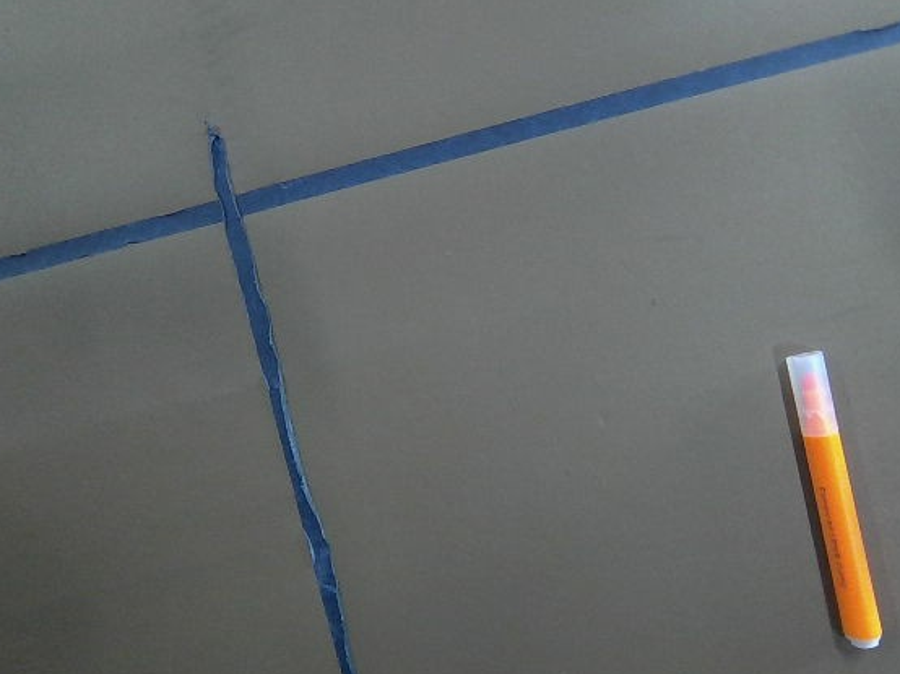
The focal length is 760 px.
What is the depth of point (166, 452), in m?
0.35
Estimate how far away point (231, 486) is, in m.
0.35
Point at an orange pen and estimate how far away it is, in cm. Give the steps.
Location: (848, 565)
Edge pixels: (804, 354), (866, 648)
Size in pixels = √((866 - 804)² + (648 - 354)²) = 300 px
True size ≈ 13.3 cm
Depth = focal length × true size / size in pixels = 760 × 13.3 / 300 = 33.7 cm
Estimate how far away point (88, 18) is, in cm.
34.3
